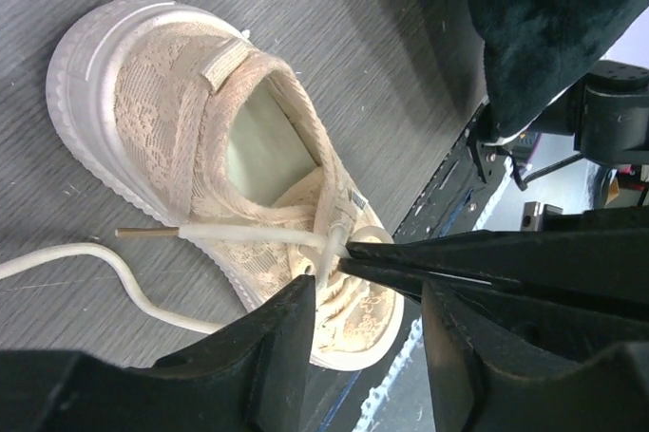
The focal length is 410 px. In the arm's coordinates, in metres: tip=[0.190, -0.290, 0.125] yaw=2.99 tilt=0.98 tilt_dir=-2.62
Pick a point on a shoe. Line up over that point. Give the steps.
Shoe: at (181, 109)
Where the gripper would land: (287, 249)
Gap right in the picture ≈ -0.043 m
Gap up in the picture ≈ 0.059 m
Picture right, in the arm's axes = (cos(yaw), sin(yaw)) = (cos(2.99), sin(2.99)) = (-0.989, 0.151)
Picture up, in the arm's axes = (-sin(yaw), cos(yaw)) = (-0.151, -0.989)
Move = gap right × picture right + gap up × picture up = -0.043 × (-0.989, 0.151) + 0.059 × (-0.151, -0.989) = (0.034, -0.065) m
Goal = tip + move = (0.190, -0.290) + (0.034, -0.065) = (0.224, -0.355) m
Length of the move = √(0.034² + (-0.065)²) = 0.073 m
Already lined up (within 0.02 m)? 0.073 ≥ 0.02, so no
